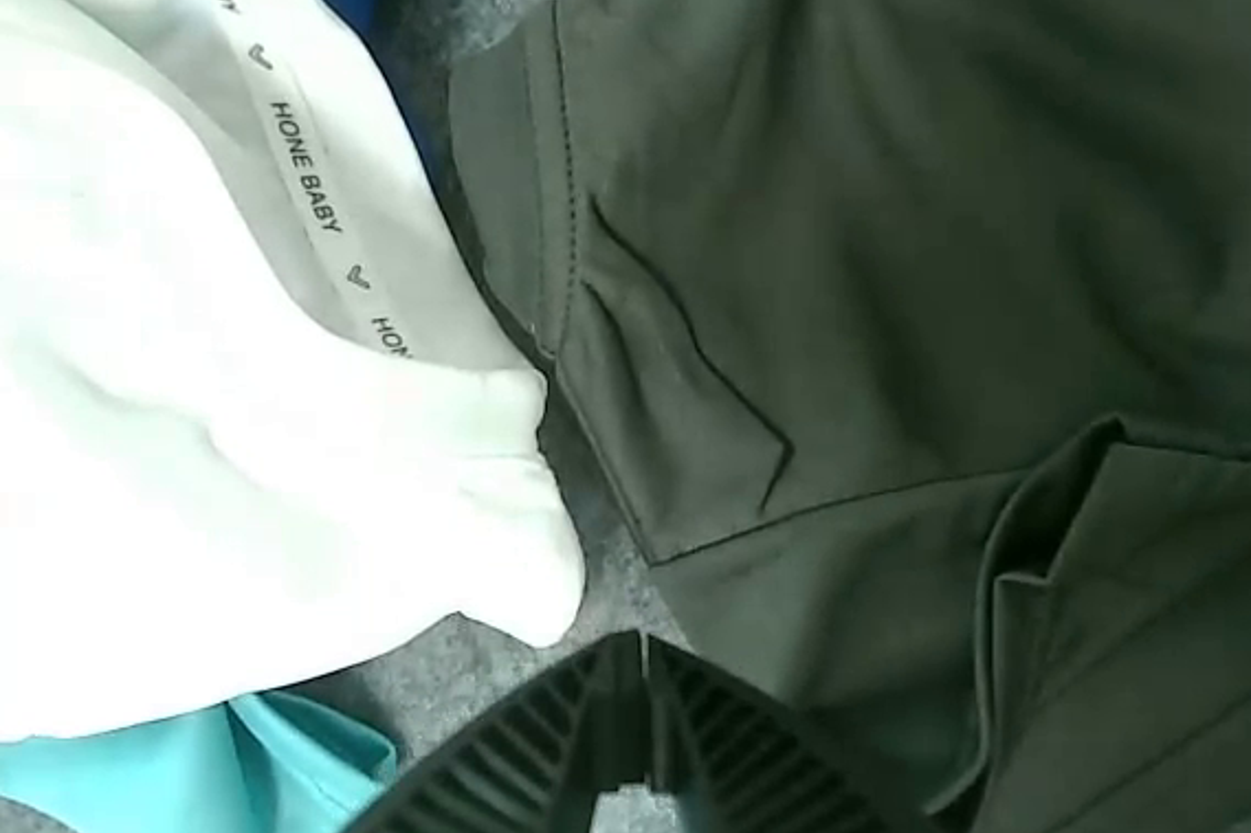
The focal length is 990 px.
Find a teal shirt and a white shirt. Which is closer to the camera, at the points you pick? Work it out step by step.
Teal shirt: pixel (220, 801), depth ≈ 23.3 cm
White shirt: pixel (196, 381), depth ≈ 18.5 cm
Comparison: 18.5 < 23.3
Closer to the camera: white shirt
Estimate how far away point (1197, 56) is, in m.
0.195
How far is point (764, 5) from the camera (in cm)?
19.3
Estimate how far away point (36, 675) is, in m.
0.205
